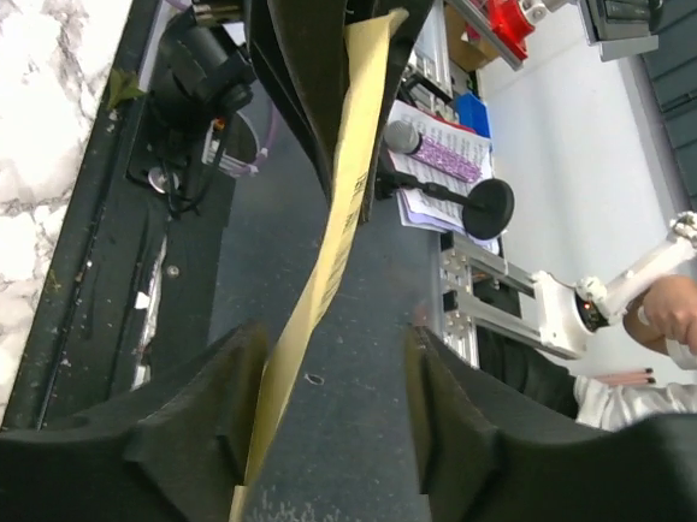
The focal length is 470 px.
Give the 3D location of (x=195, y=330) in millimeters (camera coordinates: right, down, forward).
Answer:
(-151, 68, 464)

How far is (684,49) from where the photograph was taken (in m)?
2.10

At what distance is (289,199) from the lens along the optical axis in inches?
23.76

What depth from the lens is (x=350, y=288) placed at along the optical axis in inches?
24.86

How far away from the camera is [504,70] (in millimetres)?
3012

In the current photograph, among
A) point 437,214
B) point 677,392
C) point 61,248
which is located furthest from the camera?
point 677,392

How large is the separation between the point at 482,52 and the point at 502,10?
1971 millimetres

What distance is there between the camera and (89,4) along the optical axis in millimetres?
504

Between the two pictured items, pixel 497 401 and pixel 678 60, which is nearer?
pixel 497 401

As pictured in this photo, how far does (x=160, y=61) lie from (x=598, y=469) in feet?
1.96

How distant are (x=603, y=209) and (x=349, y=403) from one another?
2.06m

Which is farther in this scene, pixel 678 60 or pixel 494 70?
pixel 494 70

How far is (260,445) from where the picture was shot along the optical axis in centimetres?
13.2

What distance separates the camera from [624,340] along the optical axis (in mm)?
2016

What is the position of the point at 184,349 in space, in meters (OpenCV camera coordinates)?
(-0.157, 0.085, 0.451)

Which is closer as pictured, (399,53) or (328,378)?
(399,53)

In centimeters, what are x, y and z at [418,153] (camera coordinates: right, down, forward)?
(11.8, -18.2, 80.4)

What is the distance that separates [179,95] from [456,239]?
495 millimetres

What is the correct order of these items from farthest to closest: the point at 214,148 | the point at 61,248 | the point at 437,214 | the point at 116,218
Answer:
1. the point at 437,214
2. the point at 214,148
3. the point at 116,218
4. the point at 61,248

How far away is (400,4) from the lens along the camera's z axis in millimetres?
130

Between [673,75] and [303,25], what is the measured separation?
2.60m

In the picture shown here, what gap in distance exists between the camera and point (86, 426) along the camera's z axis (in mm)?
69

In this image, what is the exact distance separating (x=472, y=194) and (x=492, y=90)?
8.107 ft
